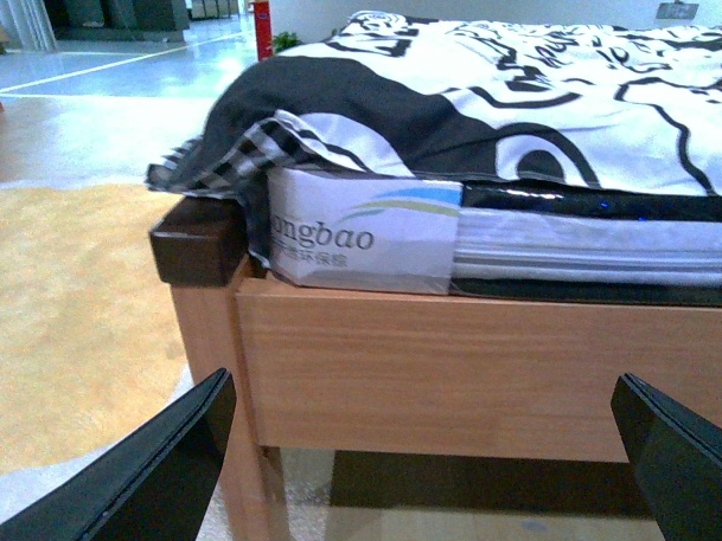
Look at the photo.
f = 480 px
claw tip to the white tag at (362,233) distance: 21.5 centimeters
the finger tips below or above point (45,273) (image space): below
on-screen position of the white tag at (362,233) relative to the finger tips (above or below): above
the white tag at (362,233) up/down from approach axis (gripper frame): 5.2 centimeters down
